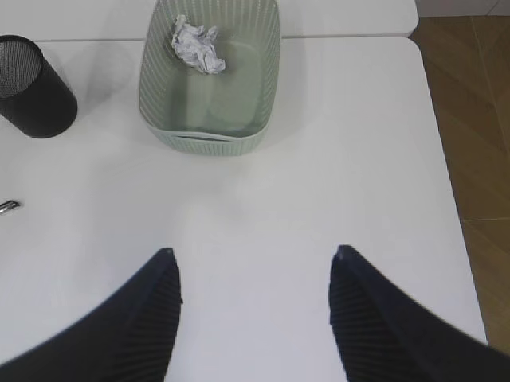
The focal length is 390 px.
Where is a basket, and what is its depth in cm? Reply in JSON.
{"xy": [208, 114], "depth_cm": 52.7}
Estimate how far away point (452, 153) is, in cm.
125.2
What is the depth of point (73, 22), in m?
0.565
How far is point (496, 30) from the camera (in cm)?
140.0
